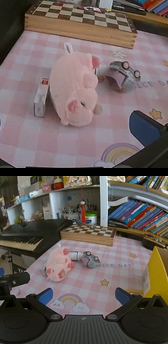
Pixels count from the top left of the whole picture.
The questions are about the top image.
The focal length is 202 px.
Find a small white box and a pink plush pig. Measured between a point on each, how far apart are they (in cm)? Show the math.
Small white box: pixel (42, 98), depth: about 27.9 cm
Pink plush pig: pixel (74, 93), depth: about 26.5 cm
Offset in the image plane: about 4.5 cm
Depth offset = 27.9 - 26.5 = 1.4 cm
Distance = sqrt(offset in the image plane^2 + depth offset^2) = sqrt(4.5^2 + 1.4^2) = 4.7 cm
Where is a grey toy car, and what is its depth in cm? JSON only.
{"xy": [122, 78], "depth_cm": 33.5}
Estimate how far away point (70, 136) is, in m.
0.266
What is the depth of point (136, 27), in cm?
63.5
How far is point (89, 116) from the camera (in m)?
0.261
